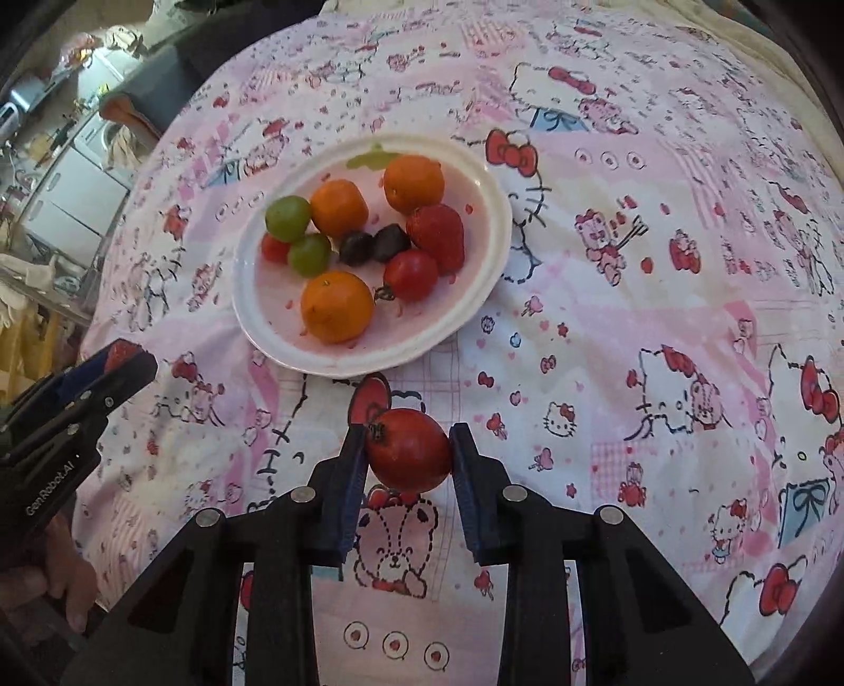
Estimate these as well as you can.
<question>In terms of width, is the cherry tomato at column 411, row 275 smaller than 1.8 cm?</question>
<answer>no</answer>
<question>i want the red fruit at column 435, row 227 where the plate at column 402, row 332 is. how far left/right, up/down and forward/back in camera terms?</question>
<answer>2.0 cm to the left, then 6.4 cm down, then 0.3 cm forward</answer>
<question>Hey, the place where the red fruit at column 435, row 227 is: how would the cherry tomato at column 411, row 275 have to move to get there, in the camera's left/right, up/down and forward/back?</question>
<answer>1.4 cm to the right, then 3.1 cm up, then 0.2 cm forward</answer>
